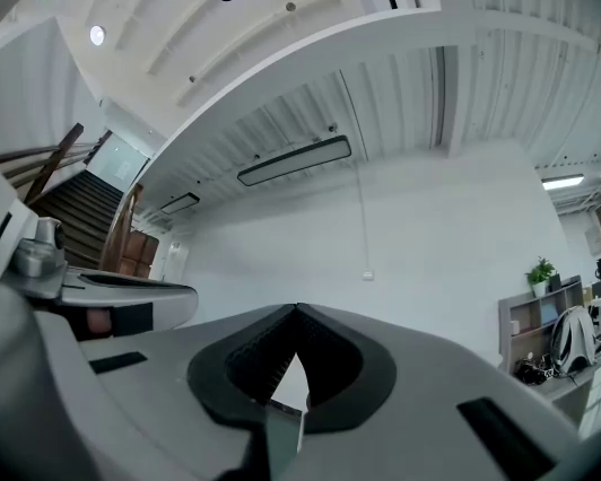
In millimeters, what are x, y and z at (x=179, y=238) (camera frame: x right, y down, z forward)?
(-2649, 20, 3285)

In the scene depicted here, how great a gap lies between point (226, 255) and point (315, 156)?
5.899 ft

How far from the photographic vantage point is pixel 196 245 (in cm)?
281.8

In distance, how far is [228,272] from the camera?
2.188m

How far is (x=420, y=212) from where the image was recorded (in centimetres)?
135.9

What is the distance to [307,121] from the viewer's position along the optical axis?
1.390 m

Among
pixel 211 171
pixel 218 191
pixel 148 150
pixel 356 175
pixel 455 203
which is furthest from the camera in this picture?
pixel 148 150

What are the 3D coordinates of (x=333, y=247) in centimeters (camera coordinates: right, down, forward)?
(32.4, 7.4, 165.2)

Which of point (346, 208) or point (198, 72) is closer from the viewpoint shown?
point (346, 208)

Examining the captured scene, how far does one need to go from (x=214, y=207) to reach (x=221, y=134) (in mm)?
1767

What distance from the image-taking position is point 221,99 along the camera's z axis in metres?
0.996

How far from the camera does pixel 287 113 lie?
1.318m

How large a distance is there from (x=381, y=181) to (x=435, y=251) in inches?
35.06

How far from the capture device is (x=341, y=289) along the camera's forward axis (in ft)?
4.846

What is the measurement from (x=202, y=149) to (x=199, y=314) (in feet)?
7.285

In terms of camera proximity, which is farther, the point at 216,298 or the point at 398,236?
the point at 216,298

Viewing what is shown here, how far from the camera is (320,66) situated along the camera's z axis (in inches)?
30.10

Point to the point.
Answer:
(297, 315)
